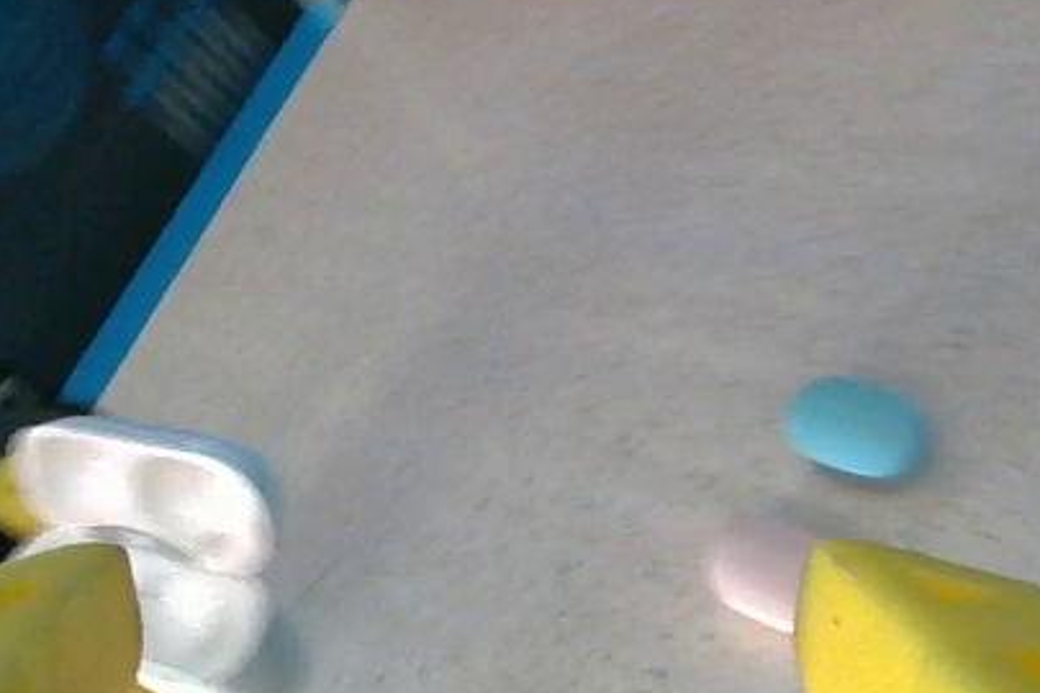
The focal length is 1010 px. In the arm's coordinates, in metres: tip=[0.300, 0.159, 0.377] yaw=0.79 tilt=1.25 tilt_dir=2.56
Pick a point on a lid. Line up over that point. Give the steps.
Lid: at (193, 491)
Spot straight below the gripper: below the image
Offset right in the image ≈ -0.077 m
Offset up in the image ≈ 0.046 m
Image right, in the arm's axes = (cos(yaw), sin(yaw)) = (cos(0.79), sin(0.79)) = (0.704, 0.710)
Image up, in the arm's axes = (-sin(yaw), cos(yaw)) = (-0.710, 0.704)
Move = offset right * image right + offset up * image up = -0.077 * (0.704, 0.710) + 0.046 * (-0.710, 0.704) = (-0.087, -0.022) m
Goal = tip + move = (0.300, 0.159) + (-0.087, -0.022) = (0.213, 0.137) m
Length of the move = sqrt((-0.087)^2 + (-0.022)^2) = 0.090 m
Lined up before moving (within 0.02 m)? 0.090 >= 0.02, so no
